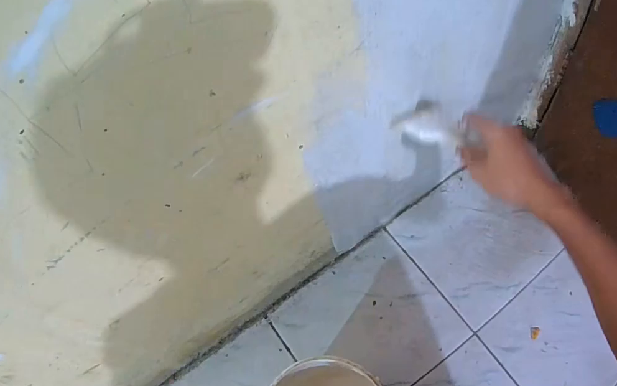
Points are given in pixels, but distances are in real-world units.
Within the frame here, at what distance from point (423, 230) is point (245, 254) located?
1.322 feet

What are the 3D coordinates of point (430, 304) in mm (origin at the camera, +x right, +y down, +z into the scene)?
(231, 210, 680)

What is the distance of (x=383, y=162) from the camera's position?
593 millimetres

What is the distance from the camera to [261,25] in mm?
301

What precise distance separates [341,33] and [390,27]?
6.7 centimetres

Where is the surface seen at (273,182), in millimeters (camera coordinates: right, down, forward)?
(-42, -13, 464)

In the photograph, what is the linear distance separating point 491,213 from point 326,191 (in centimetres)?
43.4

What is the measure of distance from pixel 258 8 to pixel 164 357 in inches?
23.11

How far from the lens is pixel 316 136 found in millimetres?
452

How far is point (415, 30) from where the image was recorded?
40.9 centimetres

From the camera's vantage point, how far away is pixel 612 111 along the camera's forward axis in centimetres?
52.5

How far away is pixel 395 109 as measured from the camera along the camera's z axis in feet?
1.651

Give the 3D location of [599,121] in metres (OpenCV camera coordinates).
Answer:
(0.539, -0.160, 0.564)

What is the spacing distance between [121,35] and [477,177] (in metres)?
0.388

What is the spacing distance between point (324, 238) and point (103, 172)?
1.423ft

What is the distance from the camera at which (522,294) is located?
0.656m

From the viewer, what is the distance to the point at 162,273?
444mm

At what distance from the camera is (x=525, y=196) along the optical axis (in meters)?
0.358
